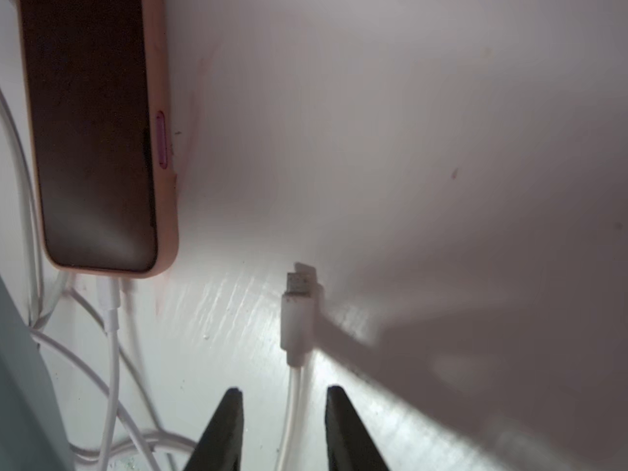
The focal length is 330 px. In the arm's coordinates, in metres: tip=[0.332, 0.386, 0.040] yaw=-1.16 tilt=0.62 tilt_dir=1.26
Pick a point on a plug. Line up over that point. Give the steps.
Plug: pixel (298, 324)
Going straight down, the gripper lands at: (312, 372)
Gap right in the image ≈ -0.004 m
Gap up in the image ≈ 0.017 m
Image right, in the arm's axes = (cos(yaw), sin(yaw)) = (cos(-1.16), sin(-1.16)) = (0.399, -0.917)
Image up, in the arm's axes = (-sin(yaw), cos(yaw)) = (0.917, 0.399)
Move = gap right · image right + gap up · image up = -0.004 · (0.399, -0.917) + 0.017 · (0.917, 0.399) = (0.014, 0.010) m
Target = tip + move = (0.332, 0.386) + (0.014, 0.010) = (0.346, 0.396) m
Distance to move = √(0.014² + 0.010²) = 0.017 m
Lined up already (within 0.02 m)? 0.017 < 0.02, so yes
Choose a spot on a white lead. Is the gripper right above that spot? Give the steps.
White lead: pixel (109, 319)
Going straight down, the gripper lands at: (312, 372)
Gap right in the image ≈ -0.102 m
Gap up in the image ≈ 0.002 m
Image right, in the arm's axes = (cos(yaw), sin(yaw)) = (cos(-1.16), sin(-1.16)) = (0.399, -0.917)
Image up, in the arm's axes = (-sin(yaw), cos(yaw)) = (0.917, 0.399)
Move = gap right · image right + gap up · image up = -0.102 · (0.399, -0.917) + 0.002 · (0.917, 0.399) = (-0.039, 0.094) m
Target = tip + move = (0.332, 0.386) + (-0.039, 0.094) = (0.293, 0.480) m
Distance to move = √((-0.039)² + 0.094²) = 0.102 m
Lined up (within 0.02 m)? 0.102 ≥ 0.02, so no
